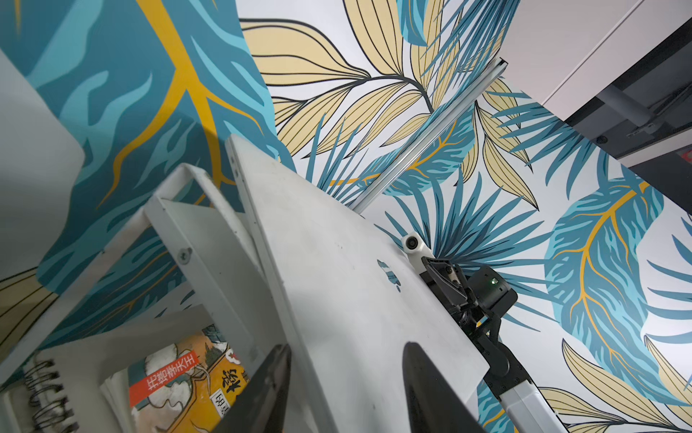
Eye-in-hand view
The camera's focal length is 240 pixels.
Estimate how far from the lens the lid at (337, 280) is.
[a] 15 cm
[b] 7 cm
[a] 15 cm
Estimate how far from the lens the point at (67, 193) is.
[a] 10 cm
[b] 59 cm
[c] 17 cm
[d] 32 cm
[c] 17 cm
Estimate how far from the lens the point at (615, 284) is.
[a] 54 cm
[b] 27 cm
[a] 54 cm
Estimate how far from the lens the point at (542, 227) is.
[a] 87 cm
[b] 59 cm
[b] 59 cm
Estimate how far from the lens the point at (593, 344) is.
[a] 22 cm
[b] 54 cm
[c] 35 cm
[b] 54 cm
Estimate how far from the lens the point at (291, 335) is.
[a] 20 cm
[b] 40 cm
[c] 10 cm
[c] 10 cm
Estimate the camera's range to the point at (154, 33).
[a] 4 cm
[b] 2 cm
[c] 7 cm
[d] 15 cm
[d] 15 cm
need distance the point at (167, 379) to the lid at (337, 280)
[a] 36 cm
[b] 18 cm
[b] 18 cm
